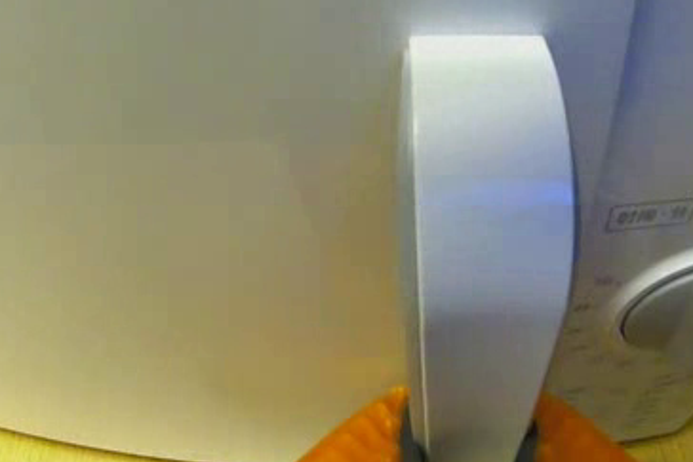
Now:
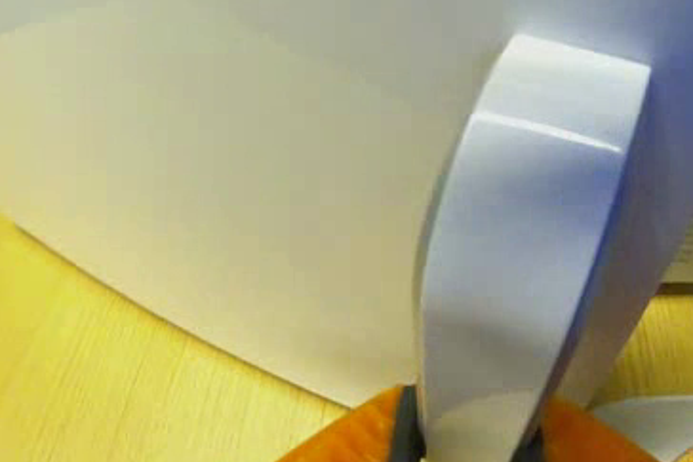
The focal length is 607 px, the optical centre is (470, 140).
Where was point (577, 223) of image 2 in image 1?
moved
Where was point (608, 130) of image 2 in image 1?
moved
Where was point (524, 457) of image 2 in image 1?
on the gripper
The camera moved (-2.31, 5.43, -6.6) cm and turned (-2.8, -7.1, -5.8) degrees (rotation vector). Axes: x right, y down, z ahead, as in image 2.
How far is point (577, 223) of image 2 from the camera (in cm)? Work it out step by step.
In image 1: it moved, so can't triangulate
Depth by eye ≈ 7.2 cm
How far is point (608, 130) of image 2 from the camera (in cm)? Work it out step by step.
In image 1: it moved, so can't triangulate
Depth by eye ≈ 7.2 cm
